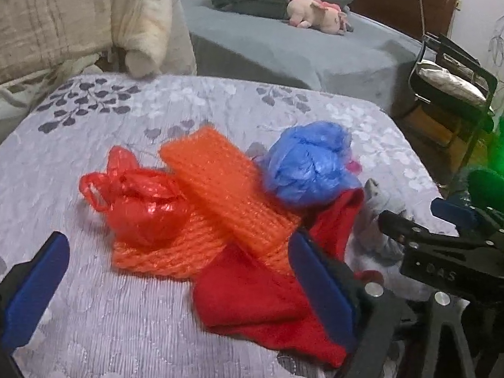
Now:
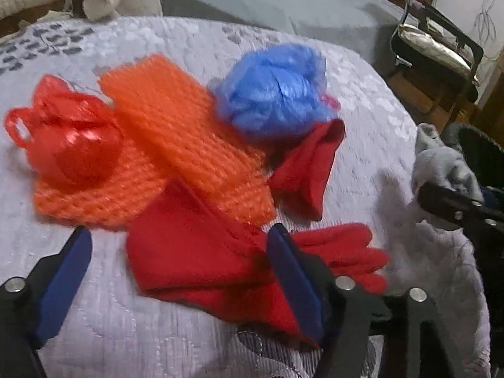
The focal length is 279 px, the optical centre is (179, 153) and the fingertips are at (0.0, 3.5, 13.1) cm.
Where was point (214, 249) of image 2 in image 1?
[261, 294]
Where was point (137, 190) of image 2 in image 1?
[200, 249]
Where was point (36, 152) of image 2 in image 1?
[116, 218]
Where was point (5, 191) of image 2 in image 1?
[78, 245]
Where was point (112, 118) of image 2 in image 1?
[180, 191]
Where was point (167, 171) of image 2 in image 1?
[224, 234]
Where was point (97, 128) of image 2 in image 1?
[171, 202]
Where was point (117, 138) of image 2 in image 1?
[186, 210]
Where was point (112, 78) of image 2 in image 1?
[171, 149]
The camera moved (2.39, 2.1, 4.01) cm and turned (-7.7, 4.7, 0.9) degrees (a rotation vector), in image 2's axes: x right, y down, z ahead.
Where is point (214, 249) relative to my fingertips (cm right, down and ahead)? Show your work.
Match in image 1: (261, 294)
Lens distortion: too large to triangulate
Depth ≈ 12.6 cm
Right of the camera ≈ 1.7 cm
Down from the camera ≈ 4.6 cm
Offset = (right, down, depth) − fingertips = (1.7, 4.6, 12.6) − (0.0, 3.5, 13.1) = (1.7, 1.1, -0.5) cm
Between the fingers? yes
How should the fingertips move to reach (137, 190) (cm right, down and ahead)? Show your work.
Match in image 1: (200, 249)
Lens distortion: small
Without the rotation = (200, 249) rotated by (7.7, -4.7, -0.9) degrees = (178, 208)
Parallax in x = 178 − 137 = 41 px
Pixels from centre = 178 − 179 = -1 px
Depth = (focal length × move right − pixels from centre × move ahead) ÷ parallax = (279 × 2.39 − (-1) × 4.01) ÷ 41 = (666.81 − (-4.01)) ÷ 41 = 670.82 ÷ 41 = 16.4 cm
Right of the camera = (x − centre x) × depth ÷ focal length = (137 − 179) × 16.4 ÷ 279 = -2.5 cm
Down from the camera = (y − centre y) × depth ÷ focal length = (190 − 153) × 16.4 ÷ 279 = 2.2 cm
Offset = (right, down, depth) − fingertips = (-2.5, 2.2, 16.4) − (0.0, 3.5, 13.1) = (-2.5, -1.3, 3.3) cm
Between the fingers? no
